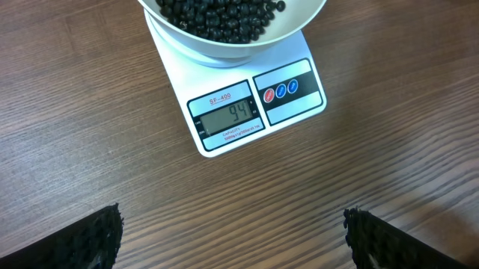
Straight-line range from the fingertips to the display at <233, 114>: 16.5 cm.
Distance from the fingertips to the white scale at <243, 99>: 17.2 cm.
